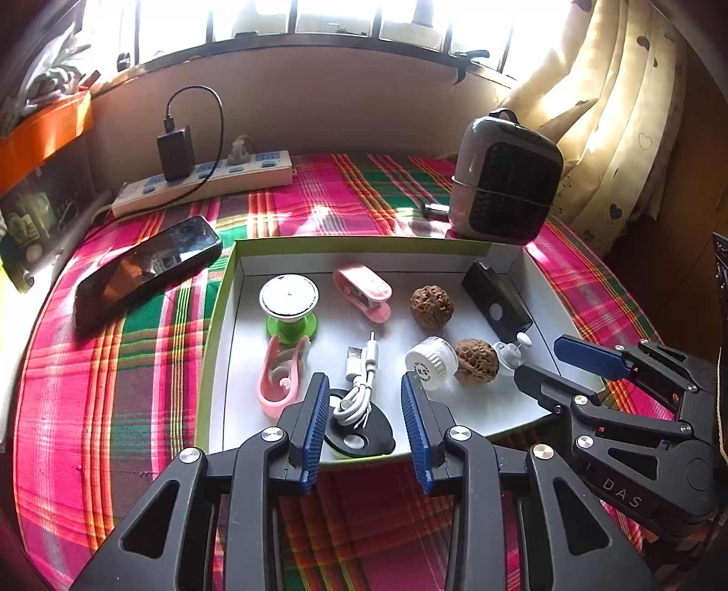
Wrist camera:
Find the pink clip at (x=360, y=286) in the camera frame (x right, y down, z forward) and report its coordinates in cm.

(-0.2, -1.4, 17.8)

Hey, could you tell me where the walnut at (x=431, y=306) sits relative to the gripper camera? Give me x, y, z in cm, with the axes defined as x right, y down, z forward.

(4.4, -0.1, 17.9)

